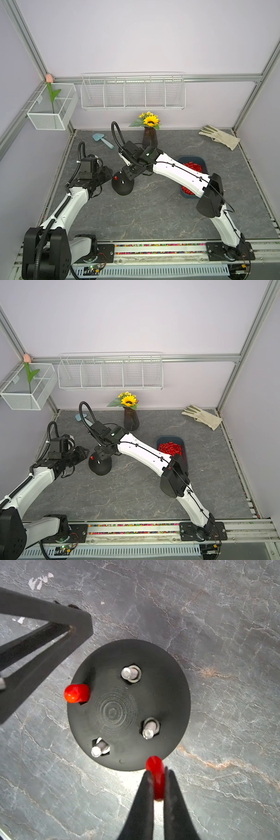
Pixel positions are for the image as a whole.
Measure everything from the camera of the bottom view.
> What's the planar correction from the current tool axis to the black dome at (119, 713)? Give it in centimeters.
2.7cm left, 0.7cm up
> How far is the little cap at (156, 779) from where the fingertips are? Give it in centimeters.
0.8cm
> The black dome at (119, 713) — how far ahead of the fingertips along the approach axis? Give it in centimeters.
4.5cm
